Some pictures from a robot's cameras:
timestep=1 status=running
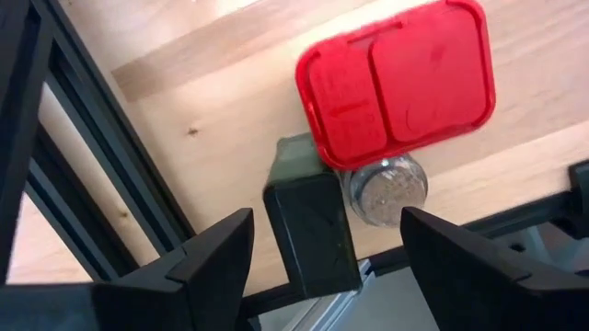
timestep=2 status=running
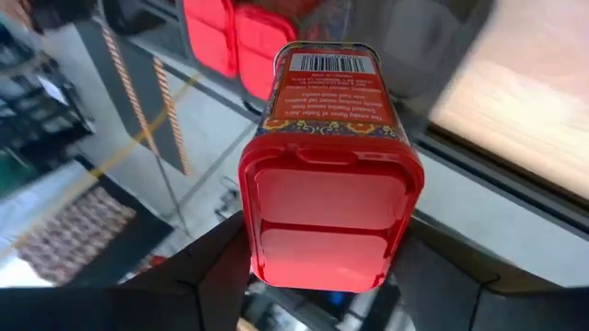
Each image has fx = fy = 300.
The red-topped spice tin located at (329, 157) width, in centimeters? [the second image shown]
4.3 centimetres
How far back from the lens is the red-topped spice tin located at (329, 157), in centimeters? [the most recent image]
6.7 centimetres
